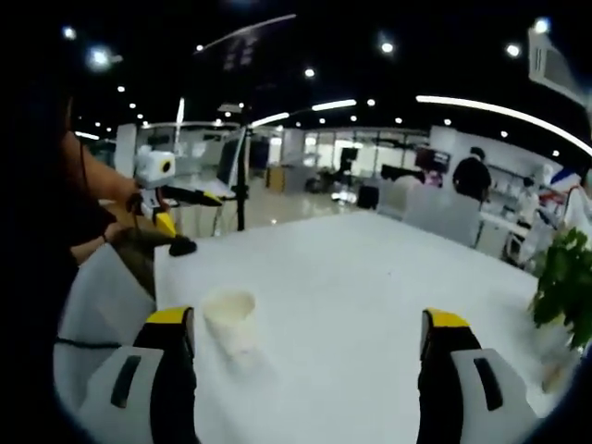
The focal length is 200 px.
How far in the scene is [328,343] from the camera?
11.61 inches

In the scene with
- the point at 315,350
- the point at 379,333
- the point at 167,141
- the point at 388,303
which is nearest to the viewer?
the point at 315,350

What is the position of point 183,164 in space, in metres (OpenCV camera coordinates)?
(-3.813, -1.893, 5.024)

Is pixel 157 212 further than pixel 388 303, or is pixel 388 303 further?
pixel 388 303

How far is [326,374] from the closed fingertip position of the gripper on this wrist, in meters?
0.202

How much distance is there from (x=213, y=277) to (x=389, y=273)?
490 mm

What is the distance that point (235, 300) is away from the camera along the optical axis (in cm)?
23.9

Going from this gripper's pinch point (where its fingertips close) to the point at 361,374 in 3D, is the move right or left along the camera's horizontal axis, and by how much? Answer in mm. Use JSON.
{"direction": "right", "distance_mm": 74}

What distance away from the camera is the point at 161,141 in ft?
14.893

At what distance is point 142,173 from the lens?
0.257 meters

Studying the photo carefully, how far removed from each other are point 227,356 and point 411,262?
61.6 centimetres

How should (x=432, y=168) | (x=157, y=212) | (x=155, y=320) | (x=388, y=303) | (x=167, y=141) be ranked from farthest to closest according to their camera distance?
(x=167, y=141) → (x=432, y=168) → (x=388, y=303) → (x=157, y=212) → (x=155, y=320)

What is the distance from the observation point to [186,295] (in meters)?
0.356

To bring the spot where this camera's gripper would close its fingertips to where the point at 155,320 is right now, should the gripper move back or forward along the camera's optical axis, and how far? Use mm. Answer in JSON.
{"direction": "back", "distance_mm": 57}

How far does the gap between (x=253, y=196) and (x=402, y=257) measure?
15.727ft

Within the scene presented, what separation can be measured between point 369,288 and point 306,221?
1.764 ft

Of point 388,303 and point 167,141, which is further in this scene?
point 167,141

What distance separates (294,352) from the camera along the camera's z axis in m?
0.271

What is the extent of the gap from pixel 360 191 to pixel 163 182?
4634 mm

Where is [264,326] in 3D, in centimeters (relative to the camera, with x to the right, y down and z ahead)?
(-7.7, 18.6, 32.1)

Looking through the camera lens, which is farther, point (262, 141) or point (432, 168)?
point (262, 141)

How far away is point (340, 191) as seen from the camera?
18.142 feet

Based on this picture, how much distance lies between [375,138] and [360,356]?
6.051m

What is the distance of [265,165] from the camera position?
5.707 metres

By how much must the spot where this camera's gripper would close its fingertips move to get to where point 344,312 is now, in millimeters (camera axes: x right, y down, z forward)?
(69, 127, 249)

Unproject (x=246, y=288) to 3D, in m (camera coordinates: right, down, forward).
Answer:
(-0.138, 0.146, 0.422)

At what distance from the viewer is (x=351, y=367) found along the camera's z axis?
0.245m
